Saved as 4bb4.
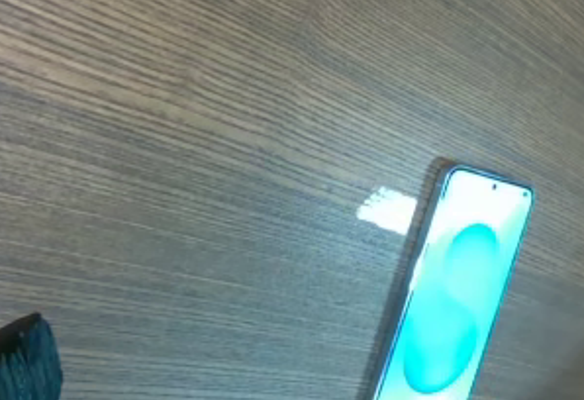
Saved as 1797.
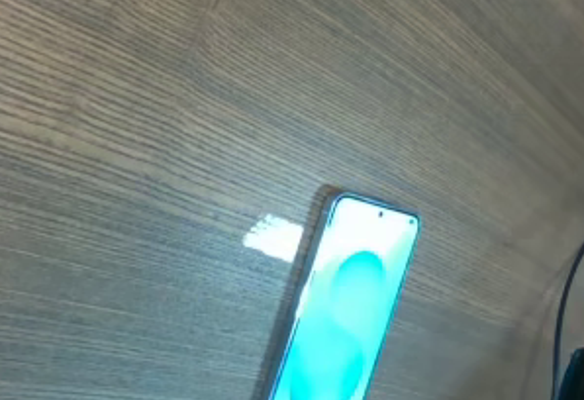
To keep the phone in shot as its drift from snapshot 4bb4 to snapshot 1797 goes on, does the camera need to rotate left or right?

left

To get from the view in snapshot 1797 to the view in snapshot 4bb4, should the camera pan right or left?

left

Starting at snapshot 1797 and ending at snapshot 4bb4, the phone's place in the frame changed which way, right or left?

right

